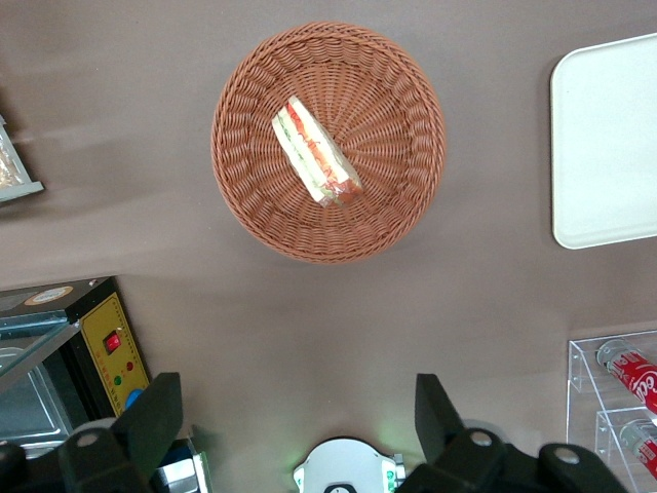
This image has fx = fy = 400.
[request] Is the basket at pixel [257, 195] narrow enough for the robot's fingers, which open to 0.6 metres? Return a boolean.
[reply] True
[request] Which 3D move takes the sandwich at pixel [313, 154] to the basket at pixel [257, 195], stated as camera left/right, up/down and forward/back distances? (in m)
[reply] Left by 0.083 metres, down by 0.033 metres, forward by 0.099 metres
